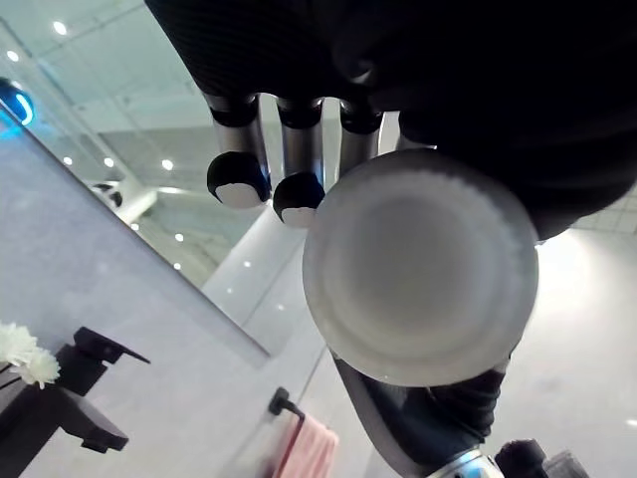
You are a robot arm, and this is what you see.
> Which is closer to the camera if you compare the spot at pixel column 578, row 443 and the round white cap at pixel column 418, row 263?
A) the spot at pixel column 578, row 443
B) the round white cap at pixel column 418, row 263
B
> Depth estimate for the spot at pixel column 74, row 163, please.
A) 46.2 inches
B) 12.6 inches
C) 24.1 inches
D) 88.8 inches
B
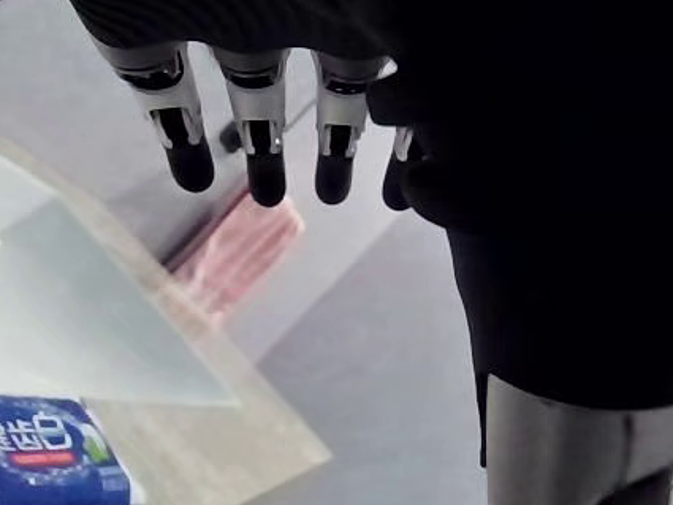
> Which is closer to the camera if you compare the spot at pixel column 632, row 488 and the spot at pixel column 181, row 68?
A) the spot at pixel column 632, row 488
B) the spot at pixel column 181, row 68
A
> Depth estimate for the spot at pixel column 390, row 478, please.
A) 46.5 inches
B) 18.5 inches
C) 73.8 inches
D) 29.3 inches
A
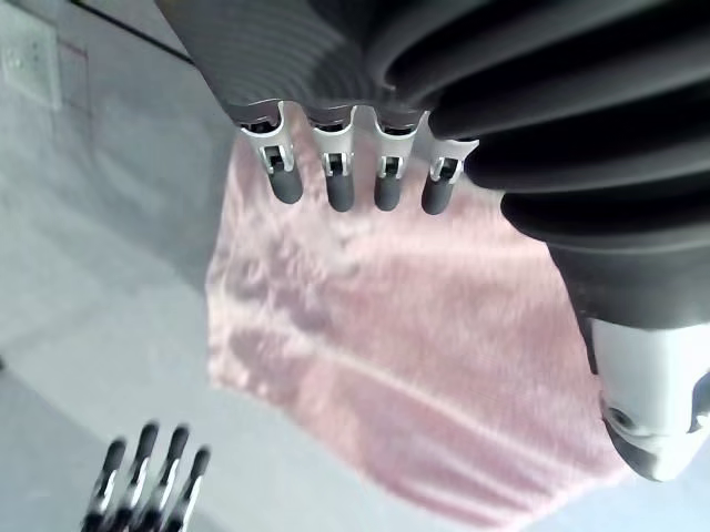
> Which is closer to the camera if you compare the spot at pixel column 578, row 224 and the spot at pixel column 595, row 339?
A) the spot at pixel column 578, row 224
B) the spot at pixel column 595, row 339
A
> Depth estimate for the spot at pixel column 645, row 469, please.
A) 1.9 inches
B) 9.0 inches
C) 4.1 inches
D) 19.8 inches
C
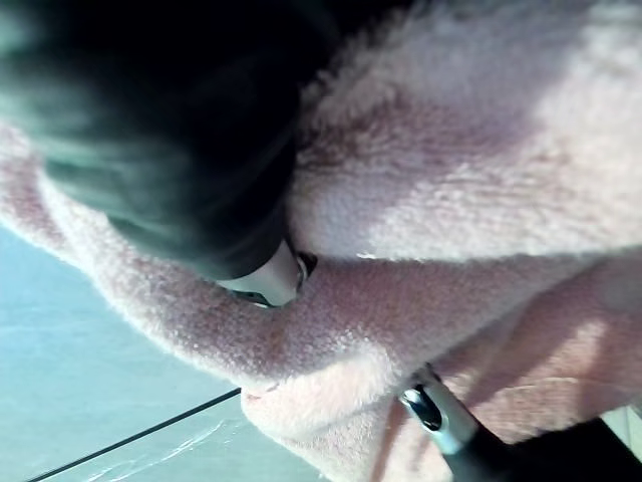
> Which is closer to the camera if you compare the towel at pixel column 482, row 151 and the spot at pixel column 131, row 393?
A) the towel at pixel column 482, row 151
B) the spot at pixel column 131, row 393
A
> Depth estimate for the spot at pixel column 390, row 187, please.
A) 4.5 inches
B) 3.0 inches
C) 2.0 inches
B
